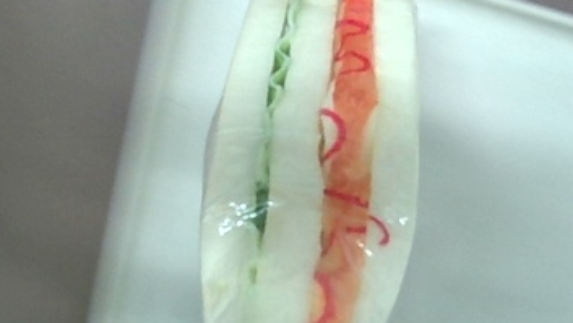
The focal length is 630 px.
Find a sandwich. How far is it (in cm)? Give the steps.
Location: (310, 224)
Opposite edges: (200, 246), (411, 250)
Size in the image = sqrt((411 - 200)**2 + (250 - 246)**2) = 211 px
True size ~ 4.6 cm
Distance = focal length * true size / size in the image = 630 * 4.6 / 211 = 13.7 cm
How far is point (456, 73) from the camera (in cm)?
26.0
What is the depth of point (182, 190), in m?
0.272
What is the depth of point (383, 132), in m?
0.147
